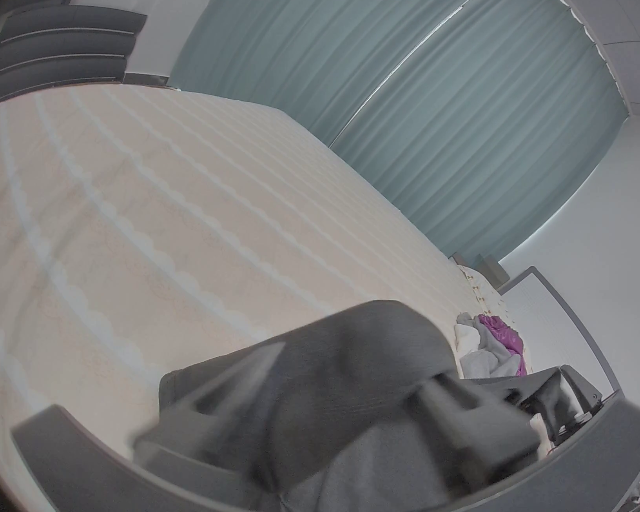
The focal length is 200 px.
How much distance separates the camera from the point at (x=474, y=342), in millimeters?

Close to 416mm.

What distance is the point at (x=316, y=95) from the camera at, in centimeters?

Estimated at 113.0cm.

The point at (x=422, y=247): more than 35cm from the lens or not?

Yes

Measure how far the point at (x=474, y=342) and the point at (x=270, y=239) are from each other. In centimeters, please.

That's roughly 54.2cm.

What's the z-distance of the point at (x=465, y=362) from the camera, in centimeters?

It's 36.0cm away.

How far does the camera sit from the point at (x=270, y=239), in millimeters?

Roughly 275mm.

